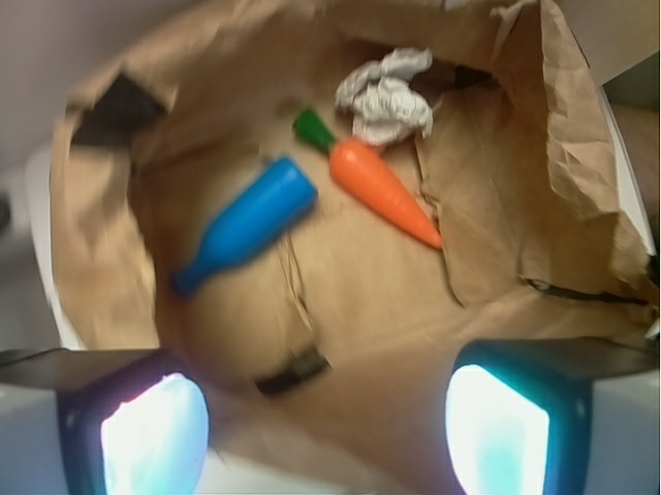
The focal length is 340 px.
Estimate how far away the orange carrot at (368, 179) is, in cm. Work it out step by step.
True size ≈ 12.6 cm
Endpoints: (302, 113), (435, 247)
Size in pixels = √((435 − 302)² + (247 − 113)²) = 189 px
Depth = focal length × true size ÷ size in pixels = 340 × 12.6 ÷ 189 = 22.7 cm
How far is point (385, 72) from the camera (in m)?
0.19
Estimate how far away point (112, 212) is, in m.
0.14
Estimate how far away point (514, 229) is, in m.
0.24
